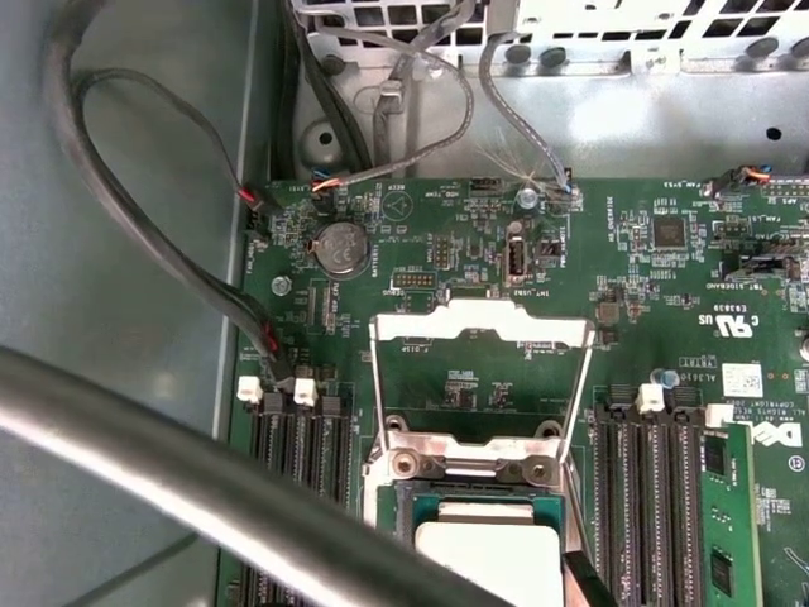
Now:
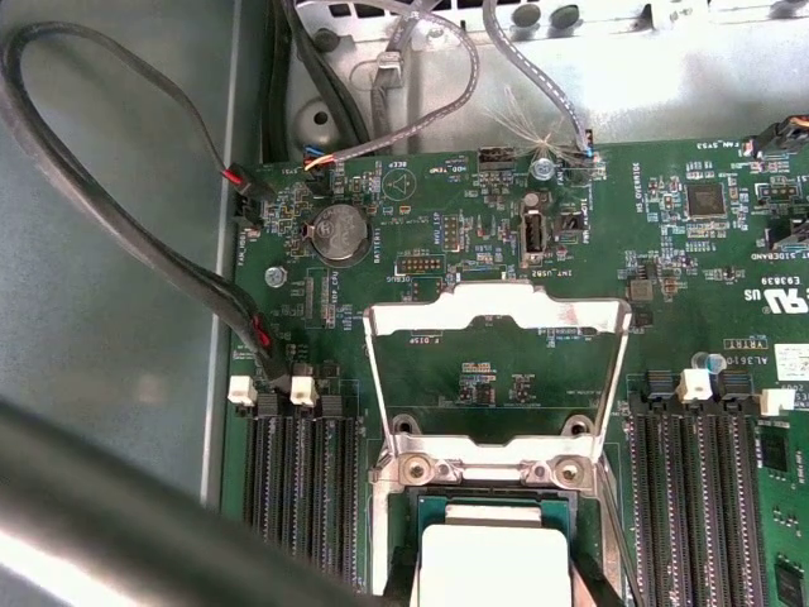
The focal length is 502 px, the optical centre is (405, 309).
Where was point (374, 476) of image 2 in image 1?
[366, 469]
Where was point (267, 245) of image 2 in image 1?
[274, 256]
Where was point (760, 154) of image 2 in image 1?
[718, 195]
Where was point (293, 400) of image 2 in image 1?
[296, 399]
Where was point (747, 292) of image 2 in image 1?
[701, 317]
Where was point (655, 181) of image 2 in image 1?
[626, 214]
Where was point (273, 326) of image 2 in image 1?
[278, 331]
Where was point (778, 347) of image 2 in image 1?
[725, 366]
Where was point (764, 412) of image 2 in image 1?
[708, 424]
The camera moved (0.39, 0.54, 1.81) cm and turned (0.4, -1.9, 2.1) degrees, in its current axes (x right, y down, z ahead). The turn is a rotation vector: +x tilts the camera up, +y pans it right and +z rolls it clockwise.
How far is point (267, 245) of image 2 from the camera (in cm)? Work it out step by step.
Match in image 1: (274, 256)
Lens distortion: small
Corrected for the turn = (274, 256) rotated by (-0.4, 1.9, -2.1) degrees = (290, 264)
Disparity in x = 290 - 267 = 23 px
Pixels from centre = 290 - 405 = -115 px
Depth = (focal length * move right - pixels from centre * move ahead) / disparity = (502 * 0.39 - (-115) * 1.81) / 23 = (195.78 - (-208.15)) / 23 = 403.93 / 23 = 17.6 cm
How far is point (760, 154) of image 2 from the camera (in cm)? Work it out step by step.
Match in image 1: (718, 195)
Lens distortion: small
Corrected for the turn = (718, 195) rotated by (-0.4, 1.9, -2.1) degrees = (737, 184)
Disparity in y = 184 - 154 = 30 px
Pixels from centre = 184 - 309 = -125 px
Depth = (focal length * move down - pixels from centre * move ahead) / disparity = (502 * 0.54 - (-125) * 1.81) / 30 = (271.08 - (-226.25)) / 30 = 497.33 / 30 = 16.6 cm
